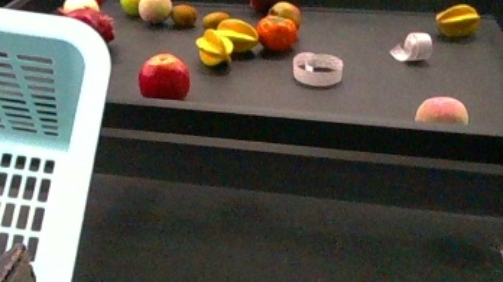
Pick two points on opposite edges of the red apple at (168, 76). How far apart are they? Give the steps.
Physical size ≈ 9.0 cm
Edge pixels: (139, 76), (188, 76)
Size in the image = 188 − 139 = 49 px
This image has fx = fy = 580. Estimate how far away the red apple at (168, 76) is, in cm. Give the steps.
Distance = focal length × physical size ÷ size in the image = 580 × 9.0 ÷ 49 = 106.5 cm
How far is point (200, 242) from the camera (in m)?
0.742
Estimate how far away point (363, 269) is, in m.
0.694
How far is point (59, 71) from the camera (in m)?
0.423
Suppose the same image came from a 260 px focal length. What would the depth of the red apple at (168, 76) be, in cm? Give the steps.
Distance = focal length × physical size ÷ size in the image = 260 × 9.0 ÷ 49 = 47.8 cm
